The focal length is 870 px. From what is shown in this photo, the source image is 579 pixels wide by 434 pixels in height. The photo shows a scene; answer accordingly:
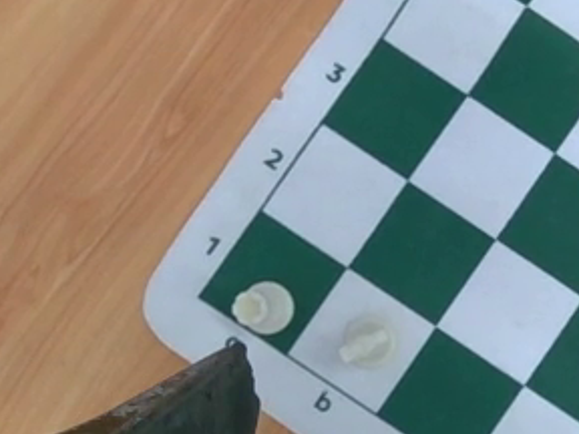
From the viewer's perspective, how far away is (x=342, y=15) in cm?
31.8

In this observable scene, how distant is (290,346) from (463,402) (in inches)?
2.50

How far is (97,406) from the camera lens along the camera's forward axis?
324 mm

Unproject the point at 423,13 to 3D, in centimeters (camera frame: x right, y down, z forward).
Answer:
(4.8, -7.2, 31.2)

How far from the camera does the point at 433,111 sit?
308 millimetres

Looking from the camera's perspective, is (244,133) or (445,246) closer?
(445,246)

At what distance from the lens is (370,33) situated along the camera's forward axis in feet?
1.034

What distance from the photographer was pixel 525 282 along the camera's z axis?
295 millimetres

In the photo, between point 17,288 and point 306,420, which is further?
point 17,288

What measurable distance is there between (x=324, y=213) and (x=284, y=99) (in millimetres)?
43

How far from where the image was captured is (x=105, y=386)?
0.324 metres

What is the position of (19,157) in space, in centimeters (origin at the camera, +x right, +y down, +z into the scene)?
(-9.1, -2.0, 33.9)

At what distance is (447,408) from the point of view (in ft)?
0.973

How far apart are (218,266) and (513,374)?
0.361 ft

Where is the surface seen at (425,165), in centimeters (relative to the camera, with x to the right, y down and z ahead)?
(4.8, -1.8, 30.6)

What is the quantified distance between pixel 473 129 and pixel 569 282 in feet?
0.209

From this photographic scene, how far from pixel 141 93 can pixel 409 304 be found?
120mm

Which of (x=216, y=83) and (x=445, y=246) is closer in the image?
(x=445, y=246)

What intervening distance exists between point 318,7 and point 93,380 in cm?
15.3

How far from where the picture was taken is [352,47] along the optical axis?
316 millimetres

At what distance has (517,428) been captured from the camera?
0.291 m
